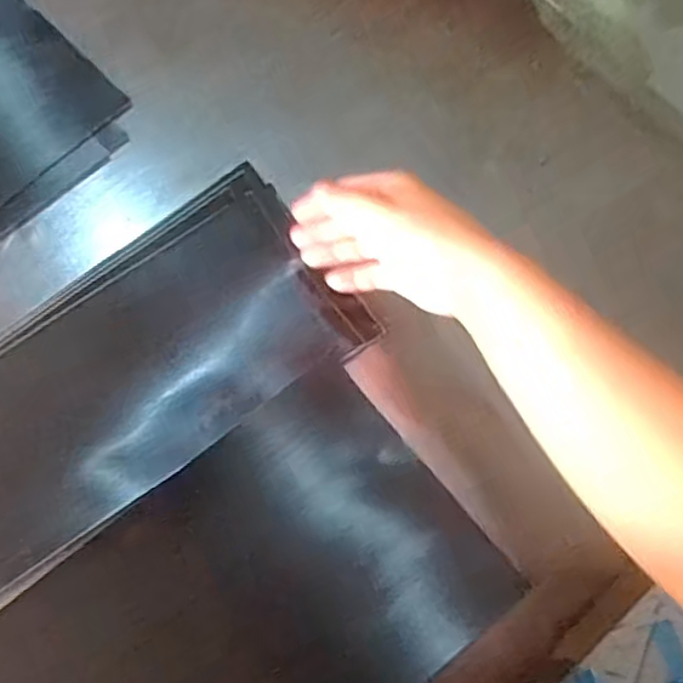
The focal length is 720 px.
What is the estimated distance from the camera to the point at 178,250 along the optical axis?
0.53m

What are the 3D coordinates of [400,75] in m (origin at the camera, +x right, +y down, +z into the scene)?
(0.046, -0.216, 0.629)

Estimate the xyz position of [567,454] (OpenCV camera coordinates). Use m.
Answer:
(0.120, 0.062, 0.396)

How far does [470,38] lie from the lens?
2.122ft

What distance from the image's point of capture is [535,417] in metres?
0.41

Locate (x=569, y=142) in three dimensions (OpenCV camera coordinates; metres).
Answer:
(0.179, -0.156, 0.621)

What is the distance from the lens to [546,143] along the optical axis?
2.045 feet

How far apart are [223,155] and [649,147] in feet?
1.10

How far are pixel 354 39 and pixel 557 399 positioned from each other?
1.261 ft

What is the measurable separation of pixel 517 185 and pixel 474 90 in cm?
8.7

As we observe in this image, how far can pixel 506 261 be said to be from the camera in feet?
1.32

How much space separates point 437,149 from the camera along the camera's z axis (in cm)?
61.5

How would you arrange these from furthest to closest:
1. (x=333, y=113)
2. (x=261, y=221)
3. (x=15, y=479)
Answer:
(x=333, y=113)
(x=261, y=221)
(x=15, y=479)

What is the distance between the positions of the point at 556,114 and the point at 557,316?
11.77 inches

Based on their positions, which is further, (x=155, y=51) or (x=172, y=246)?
(x=155, y=51)

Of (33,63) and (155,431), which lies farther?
(33,63)

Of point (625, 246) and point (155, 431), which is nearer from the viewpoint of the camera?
point (155, 431)

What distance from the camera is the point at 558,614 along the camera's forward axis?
48.5 centimetres

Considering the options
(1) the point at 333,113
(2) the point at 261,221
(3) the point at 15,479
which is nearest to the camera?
(3) the point at 15,479

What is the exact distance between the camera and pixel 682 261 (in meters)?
0.61

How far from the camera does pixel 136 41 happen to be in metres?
0.59

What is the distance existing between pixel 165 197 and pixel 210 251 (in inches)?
2.83

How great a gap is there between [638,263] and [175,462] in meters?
0.40
